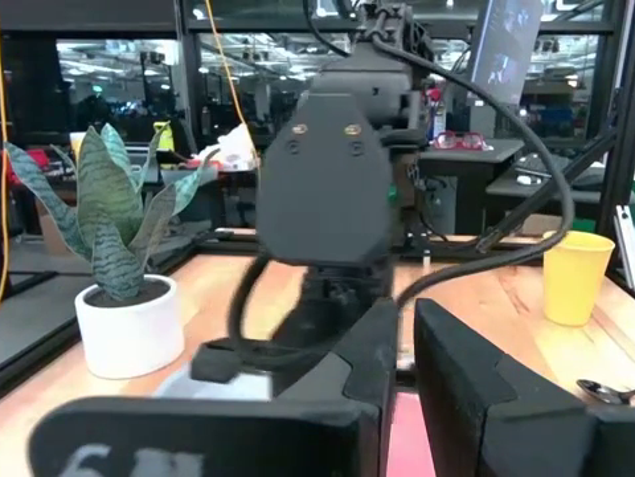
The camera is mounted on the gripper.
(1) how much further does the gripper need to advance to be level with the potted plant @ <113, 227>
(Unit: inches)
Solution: 11
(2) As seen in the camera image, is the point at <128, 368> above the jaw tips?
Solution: No
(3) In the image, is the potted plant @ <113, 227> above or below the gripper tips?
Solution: Above
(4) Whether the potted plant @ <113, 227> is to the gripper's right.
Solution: No
